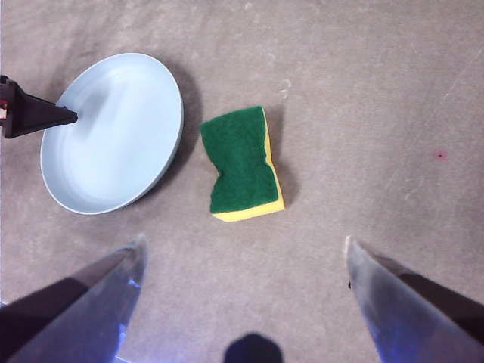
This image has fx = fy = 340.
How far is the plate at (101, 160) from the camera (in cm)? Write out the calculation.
True size ≈ 20.0 cm
Edge pixels: (78, 213), (148, 56)
Apparent size = sqrt((148 - 78)^2 + (213 - 56)^2) = 172 px
Depth = focal length * true size / apparent size = 340 * 20.0 / 172 = 39.5 cm
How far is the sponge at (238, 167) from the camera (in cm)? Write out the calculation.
True size ≈ 10.4 cm
Edge pixels: (227, 114), (249, 217)
Apparent size = sqrt((249 - 227)^2 + (217 - 114)^2) = 105 px
Depth = focal length * true size / apparent size = 340 * 10.4 / 105 = 33.7 cm
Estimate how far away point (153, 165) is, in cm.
38.6
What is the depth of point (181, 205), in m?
0.369
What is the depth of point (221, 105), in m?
0.386
